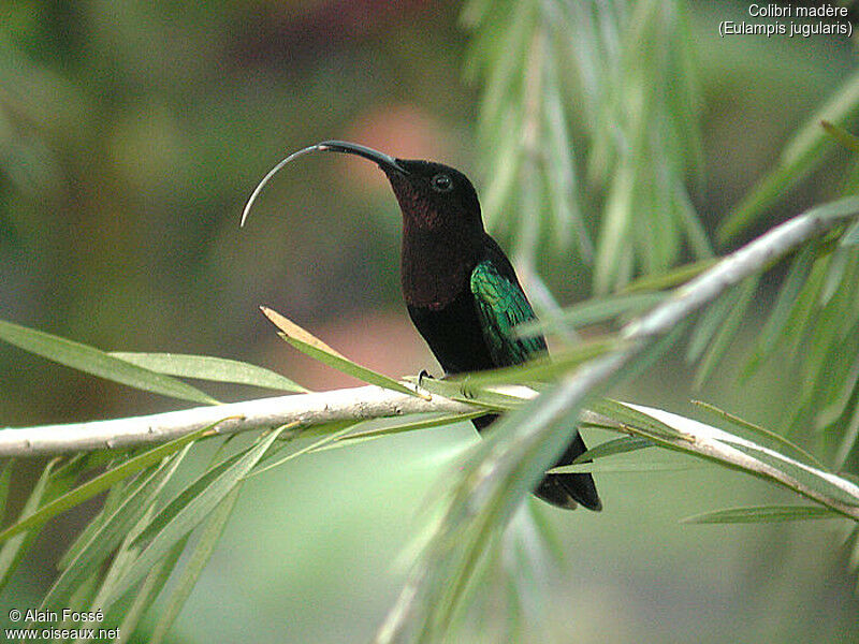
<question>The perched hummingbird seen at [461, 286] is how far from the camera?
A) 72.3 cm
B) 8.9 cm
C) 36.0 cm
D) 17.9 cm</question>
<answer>C</answer>
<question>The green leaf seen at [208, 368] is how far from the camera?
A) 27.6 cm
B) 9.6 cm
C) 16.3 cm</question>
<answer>A</answer>
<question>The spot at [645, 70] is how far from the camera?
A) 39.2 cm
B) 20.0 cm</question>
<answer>A</answer>
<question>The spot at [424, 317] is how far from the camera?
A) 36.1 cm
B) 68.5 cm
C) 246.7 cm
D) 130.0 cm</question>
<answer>A</answer>
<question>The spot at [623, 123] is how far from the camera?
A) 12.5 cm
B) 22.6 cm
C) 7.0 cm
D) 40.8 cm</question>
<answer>D</answer>
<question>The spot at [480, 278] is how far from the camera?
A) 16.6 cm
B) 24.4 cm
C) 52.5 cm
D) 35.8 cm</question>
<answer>D</answer>
